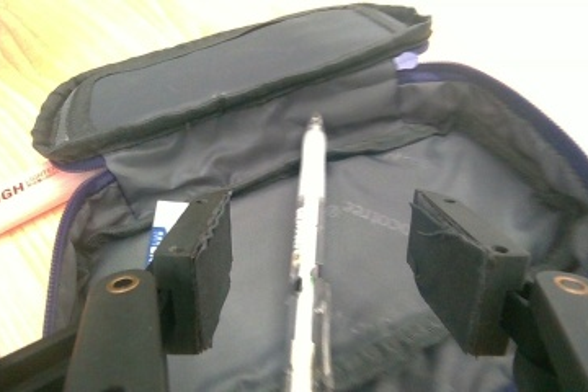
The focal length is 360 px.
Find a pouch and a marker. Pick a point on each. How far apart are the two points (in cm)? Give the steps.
Pouch: pixel (449, 164), depth: about 17.7 cm
Marker: pixel (10, 203), depth: about 17.3 cm
Gap in the image plane: about 21.8 cm
Depth gap = 17.7 - 17.3 = 0.4 cm
Total distance = sqrt(gap in the image plane^2 + depth gap^2) = sqrt(21.8^2 + 0.4^2) = 21.8 cm
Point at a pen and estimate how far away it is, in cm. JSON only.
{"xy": [309, 245], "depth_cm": 14.0}
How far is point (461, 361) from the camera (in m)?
0.119
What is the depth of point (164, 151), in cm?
17.3
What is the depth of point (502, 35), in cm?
24.8
